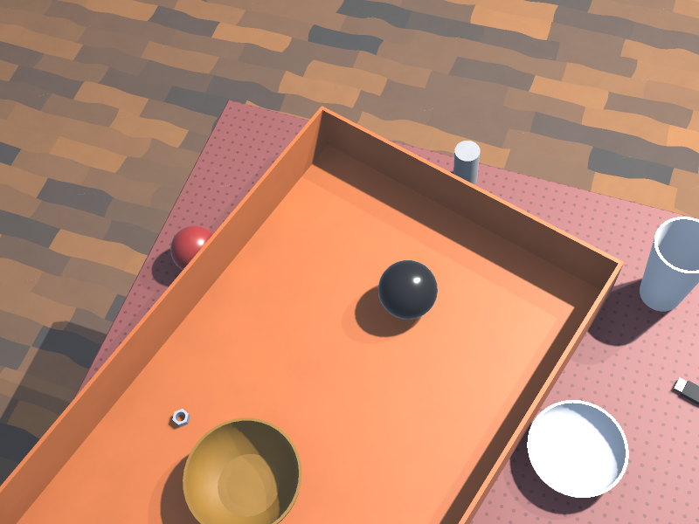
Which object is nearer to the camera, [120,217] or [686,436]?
[686,436]

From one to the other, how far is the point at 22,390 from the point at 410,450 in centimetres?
101.5

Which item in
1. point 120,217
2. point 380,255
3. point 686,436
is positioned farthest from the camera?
point 120,217

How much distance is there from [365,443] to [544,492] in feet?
0.633

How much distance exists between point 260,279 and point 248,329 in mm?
66

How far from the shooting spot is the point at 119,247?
5.925ft

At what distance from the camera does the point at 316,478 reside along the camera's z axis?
3.030 ft

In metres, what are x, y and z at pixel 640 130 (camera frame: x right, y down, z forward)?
(0.617, -0.279, 1.850)

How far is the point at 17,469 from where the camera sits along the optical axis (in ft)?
2.875

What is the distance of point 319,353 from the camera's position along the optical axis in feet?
3.246

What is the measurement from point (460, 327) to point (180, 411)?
0.326 m

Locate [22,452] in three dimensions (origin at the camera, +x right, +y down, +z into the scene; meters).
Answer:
(-0.605, 0.353, 1.615)

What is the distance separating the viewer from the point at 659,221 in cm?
104.1

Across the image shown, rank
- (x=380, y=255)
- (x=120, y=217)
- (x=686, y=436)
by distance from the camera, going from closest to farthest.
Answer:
1. (x=686, y=436)
2. (x=380, y=255)
3. (x=120, y=217)

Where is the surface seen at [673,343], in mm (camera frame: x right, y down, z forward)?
(359, 91, 968)

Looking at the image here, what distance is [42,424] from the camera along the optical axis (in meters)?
1.637

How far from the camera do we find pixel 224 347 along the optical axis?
39.42 inches

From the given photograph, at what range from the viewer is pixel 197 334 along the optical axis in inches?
39.79

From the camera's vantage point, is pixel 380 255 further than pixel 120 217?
No

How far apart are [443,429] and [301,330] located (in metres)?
0.198

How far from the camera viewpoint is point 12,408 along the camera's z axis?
1657mm

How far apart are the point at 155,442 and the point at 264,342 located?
0.161 metres
